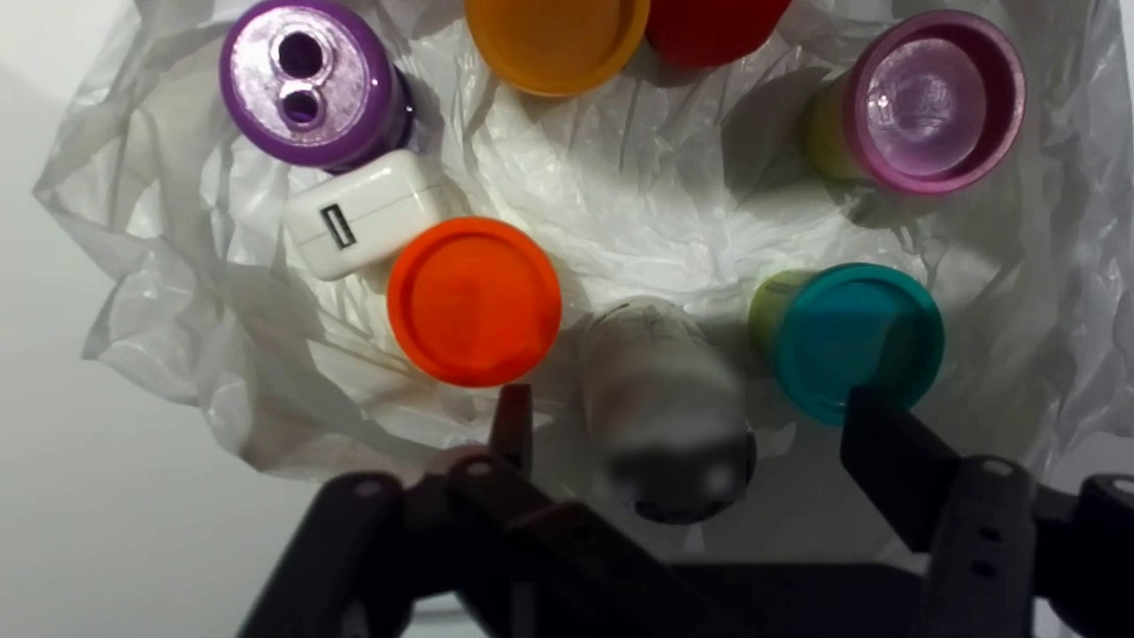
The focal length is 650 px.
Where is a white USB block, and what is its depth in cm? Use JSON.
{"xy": [368, 212], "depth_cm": 19.3}
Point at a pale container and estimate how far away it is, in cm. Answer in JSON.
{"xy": [656, 381], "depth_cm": 17.0}
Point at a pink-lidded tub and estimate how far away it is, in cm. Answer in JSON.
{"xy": [934, 107], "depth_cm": 19.0}
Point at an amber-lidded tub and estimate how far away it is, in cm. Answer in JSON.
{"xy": [559, 45], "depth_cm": 18.1}
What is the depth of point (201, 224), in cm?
21.8
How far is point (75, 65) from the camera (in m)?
0.226
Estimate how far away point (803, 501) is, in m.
0.251
